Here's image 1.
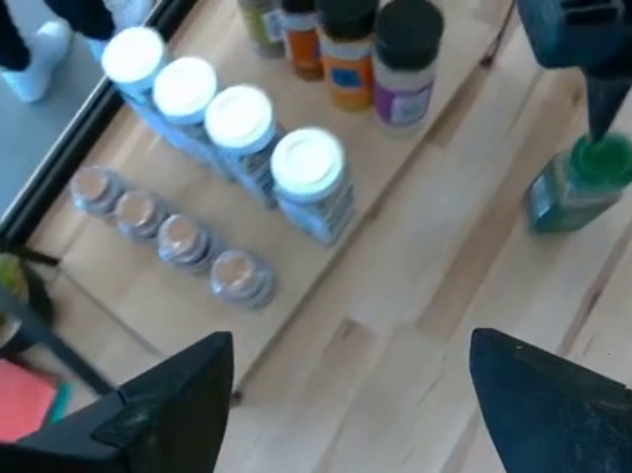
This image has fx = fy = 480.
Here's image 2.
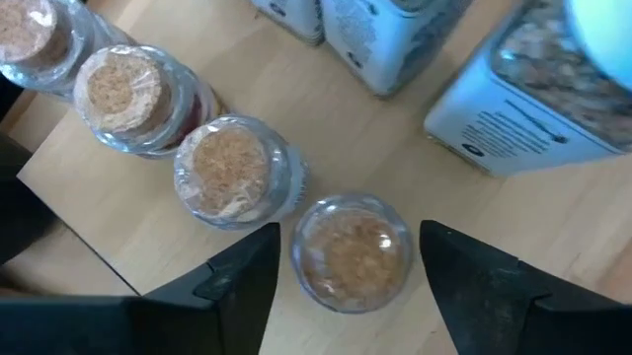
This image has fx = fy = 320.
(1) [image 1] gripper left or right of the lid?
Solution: left
